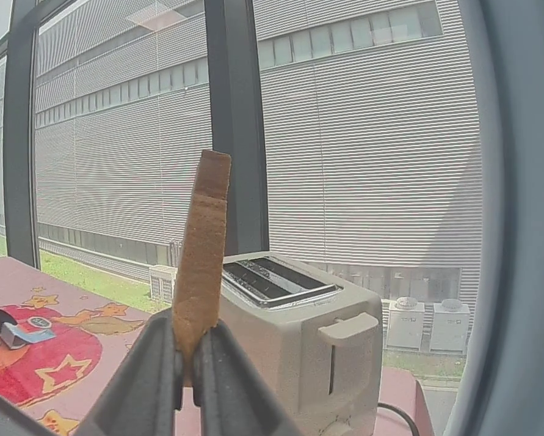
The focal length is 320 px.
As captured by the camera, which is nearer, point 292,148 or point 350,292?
point 350,292

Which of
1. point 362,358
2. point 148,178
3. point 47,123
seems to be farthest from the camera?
point 47,123

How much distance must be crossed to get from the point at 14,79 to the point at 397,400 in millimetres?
2066

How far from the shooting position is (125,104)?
39.64 inches

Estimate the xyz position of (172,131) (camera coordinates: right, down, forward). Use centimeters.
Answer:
(-30.7, -26.9, 93.3)

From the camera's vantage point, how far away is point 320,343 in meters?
0.24

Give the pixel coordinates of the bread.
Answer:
[201, 250]

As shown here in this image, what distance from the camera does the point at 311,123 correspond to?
750 millimetres

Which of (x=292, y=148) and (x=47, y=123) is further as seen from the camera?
(x=47, y=123)

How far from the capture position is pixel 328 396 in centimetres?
25.2

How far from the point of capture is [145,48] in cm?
93.1

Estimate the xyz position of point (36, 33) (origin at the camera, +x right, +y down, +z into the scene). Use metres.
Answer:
(-1.346, -1.047, 1.295)

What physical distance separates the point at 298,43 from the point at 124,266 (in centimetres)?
98.4

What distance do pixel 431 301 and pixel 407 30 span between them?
59.3 cm

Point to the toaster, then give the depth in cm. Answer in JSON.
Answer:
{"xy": [300, 344], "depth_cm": 23.5}

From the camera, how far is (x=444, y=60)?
0.60m

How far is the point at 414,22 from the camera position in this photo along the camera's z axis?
0.61 metres

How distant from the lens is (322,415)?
0.820 ft

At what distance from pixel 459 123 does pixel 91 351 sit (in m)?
0.79
